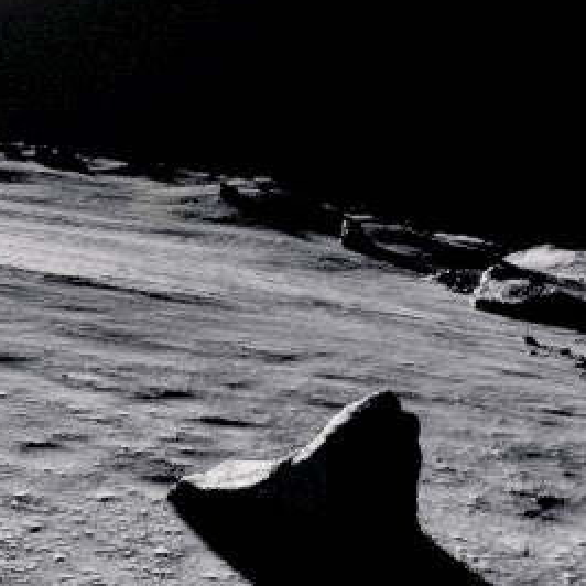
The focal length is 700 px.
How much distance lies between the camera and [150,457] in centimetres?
584

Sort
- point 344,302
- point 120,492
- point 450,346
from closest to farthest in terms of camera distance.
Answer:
point 120,492, point 450,346, point 344,302

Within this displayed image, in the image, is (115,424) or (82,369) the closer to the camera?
(115,424)

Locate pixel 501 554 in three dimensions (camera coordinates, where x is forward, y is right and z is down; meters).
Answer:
(5.34, 1.51, 1.95)

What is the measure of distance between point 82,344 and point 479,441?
562 cm

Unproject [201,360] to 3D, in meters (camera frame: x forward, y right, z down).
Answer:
(10.65, -1.44, 1.05)

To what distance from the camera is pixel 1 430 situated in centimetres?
569

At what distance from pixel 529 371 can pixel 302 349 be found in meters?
5.74

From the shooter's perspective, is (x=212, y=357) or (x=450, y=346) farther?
(x=450, y=346)

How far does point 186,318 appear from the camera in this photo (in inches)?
577

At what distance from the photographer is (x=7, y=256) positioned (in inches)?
790

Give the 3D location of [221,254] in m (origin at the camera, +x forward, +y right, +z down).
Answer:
(46.29, -4.93, -2.42)

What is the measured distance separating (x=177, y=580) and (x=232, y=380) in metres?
5.92

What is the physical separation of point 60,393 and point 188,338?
16.9 feet

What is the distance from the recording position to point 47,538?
394 centimetres

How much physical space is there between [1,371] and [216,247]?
44630 mm

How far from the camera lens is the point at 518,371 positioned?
52.2ft

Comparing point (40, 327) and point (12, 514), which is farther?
point (40, 327)

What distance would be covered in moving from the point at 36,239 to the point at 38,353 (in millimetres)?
21098

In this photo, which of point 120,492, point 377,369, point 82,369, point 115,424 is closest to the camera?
point 120,492

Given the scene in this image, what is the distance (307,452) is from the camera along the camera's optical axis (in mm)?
4380

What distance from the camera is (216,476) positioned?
16.7 ft

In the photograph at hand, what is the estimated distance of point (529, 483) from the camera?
751cm
